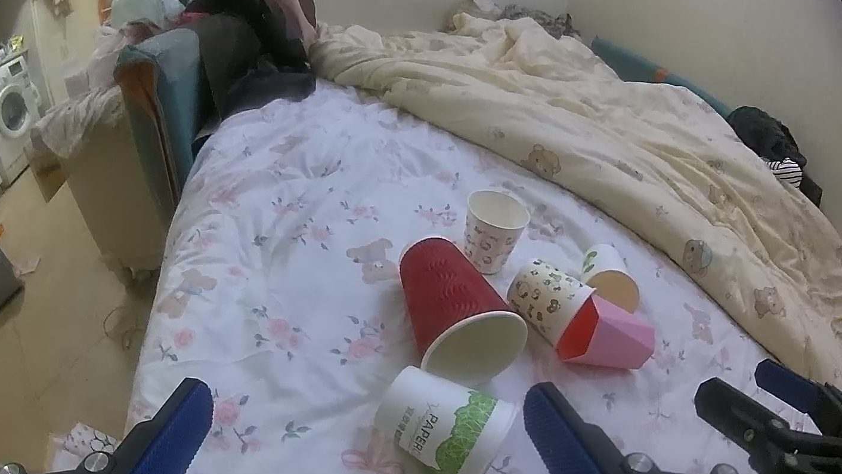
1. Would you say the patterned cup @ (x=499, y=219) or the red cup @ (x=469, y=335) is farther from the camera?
the patterned cup
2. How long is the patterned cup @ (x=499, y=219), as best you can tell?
93mm
